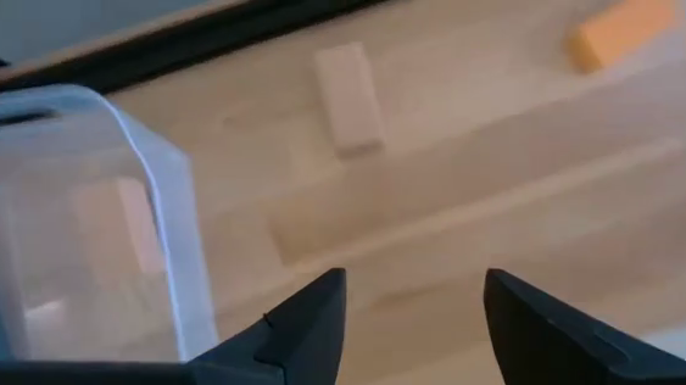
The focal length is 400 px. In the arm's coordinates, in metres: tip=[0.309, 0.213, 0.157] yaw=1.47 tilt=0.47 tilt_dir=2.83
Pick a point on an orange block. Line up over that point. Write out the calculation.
Orange block: at (609, 37)
Going straight down, the gripper lands at: (366, 275)
Gap right in the image ≈ 0.171 m
Gap up in the image ≈ 0.167 m
Image right, in the arm's axes = (cos(yaw), sin(yaw)) = (cos(1.47), sin(1.47)) = (0.101, 0.995)
Image up, in the arm's axes = (-sin(yaw), cos(yaw)) = (-0.995, 0.101)
Move = gap right * image right + gap up * image up = 0.171 * (0.101, 0.995) + 0.167 * (-0.995, 0.101) = (-0.149, 0.187) m
Target = tip + move = (0.309, 0.213) + (-0.149, 0.187) = (0.160, 0.400) m
Distance to move = sqrt((-0.149)^2 + 0.187^2) = 0.239 m
Lined up to begin with (within 0.02 m)? 0.239 >= 0.02, so no
